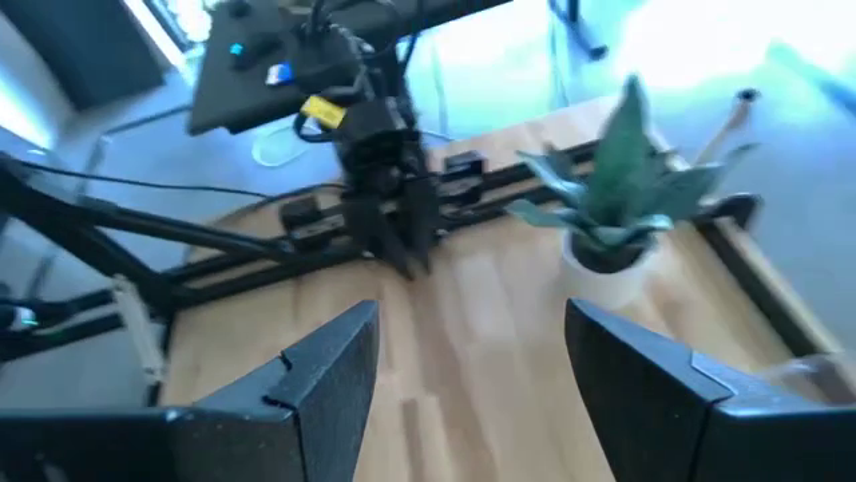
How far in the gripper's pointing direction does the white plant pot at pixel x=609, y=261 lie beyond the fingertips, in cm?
32.2
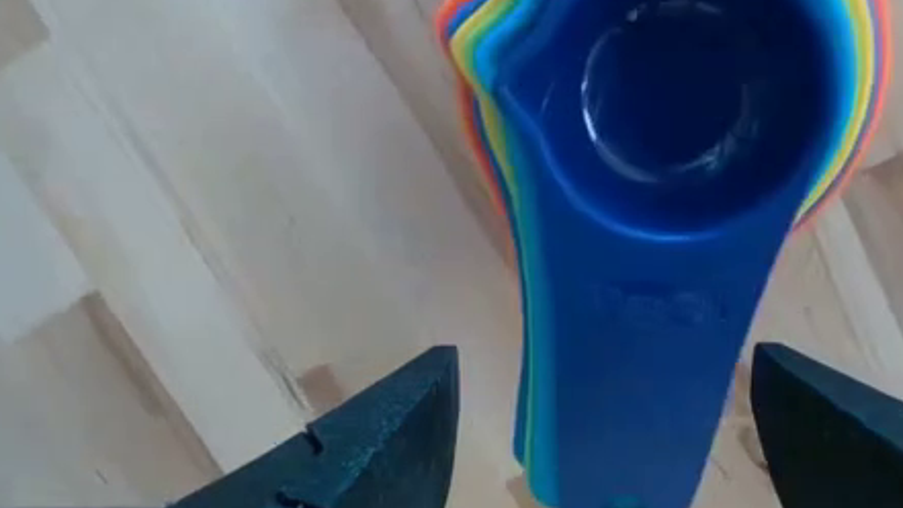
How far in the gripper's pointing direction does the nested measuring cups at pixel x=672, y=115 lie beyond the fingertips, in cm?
3.2
